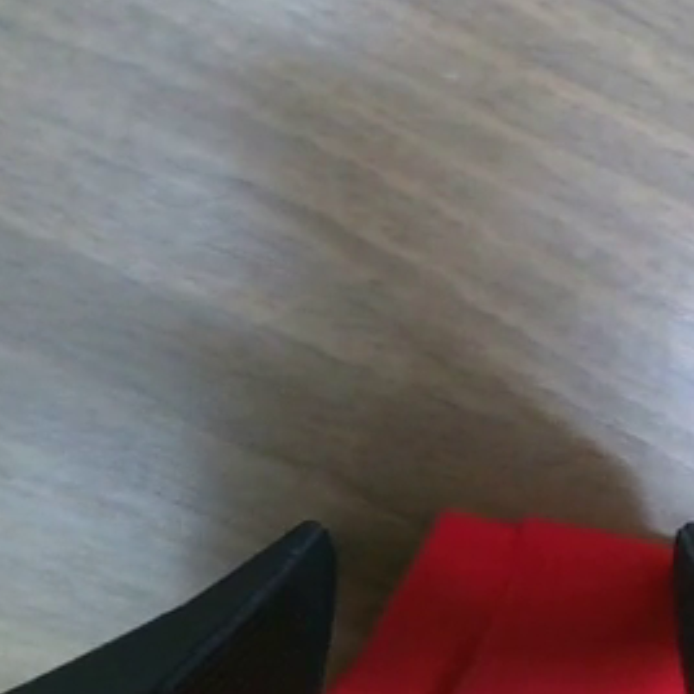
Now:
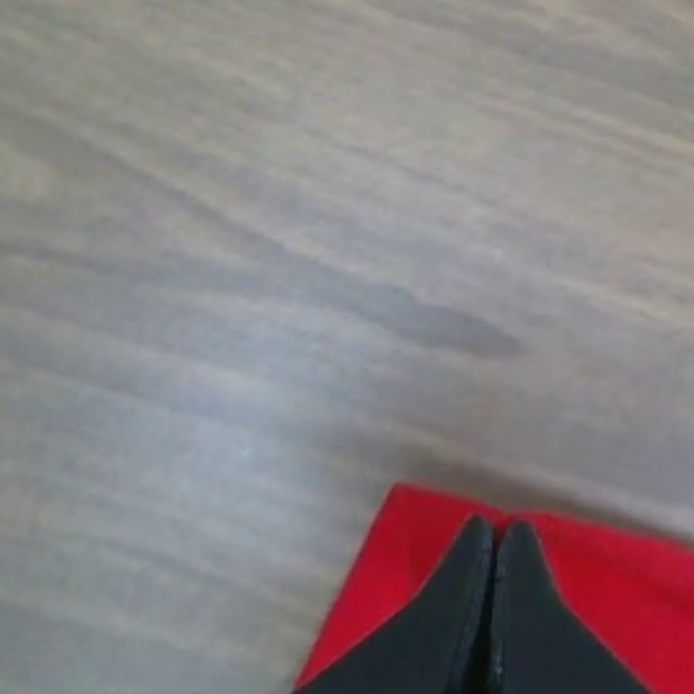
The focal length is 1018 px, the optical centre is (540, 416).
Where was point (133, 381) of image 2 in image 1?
out of view
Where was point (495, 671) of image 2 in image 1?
on the gripper
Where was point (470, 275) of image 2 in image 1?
out of view
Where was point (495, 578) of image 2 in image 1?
on the gripper
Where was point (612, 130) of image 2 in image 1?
out of view
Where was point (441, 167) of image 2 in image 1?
out of view
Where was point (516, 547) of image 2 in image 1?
on the gripper
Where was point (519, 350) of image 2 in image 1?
out of view
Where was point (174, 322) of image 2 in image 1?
out of view
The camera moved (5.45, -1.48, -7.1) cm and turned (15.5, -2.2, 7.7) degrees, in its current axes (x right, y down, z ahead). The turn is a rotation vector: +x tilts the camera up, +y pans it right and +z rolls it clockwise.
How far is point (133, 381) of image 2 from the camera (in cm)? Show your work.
Match in image 1: out of view, so can't triangulate
Estimated depth ≈ 21.5 cm
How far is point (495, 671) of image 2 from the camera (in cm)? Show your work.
Match in image 1: it moves with the camera, so can't triangulate
Estimated depth ≈ 9.0 cm
